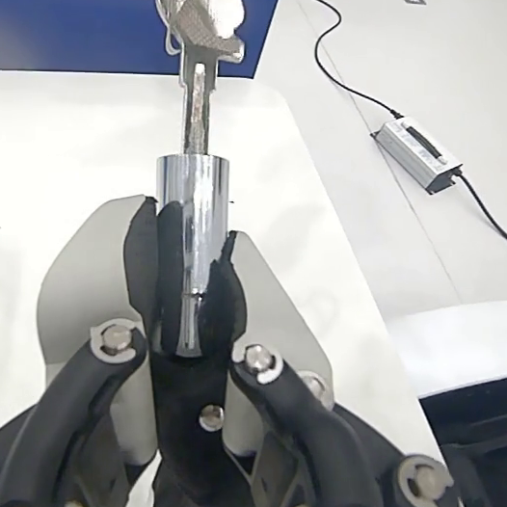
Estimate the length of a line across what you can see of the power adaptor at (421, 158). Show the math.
Real size ≈ 28.9 cm
Endpoints: (383, 125), (452, 185)
Size in pixels = √((452 − 383)² + (185 − 125)²) = 91 px
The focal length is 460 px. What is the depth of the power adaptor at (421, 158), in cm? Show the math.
Depth = focal length × real size ÷ size in pixels = 460 × 28.9 ÷ 91 = 146.1 cm
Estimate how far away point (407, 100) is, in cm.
173.1
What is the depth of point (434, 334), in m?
0.75
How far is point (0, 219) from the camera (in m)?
0.42
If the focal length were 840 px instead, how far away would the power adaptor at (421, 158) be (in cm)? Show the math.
Depth = focal length × real size ÷ size in pixels = 840 × 28.9 ÷ 91 = 266.8 cm
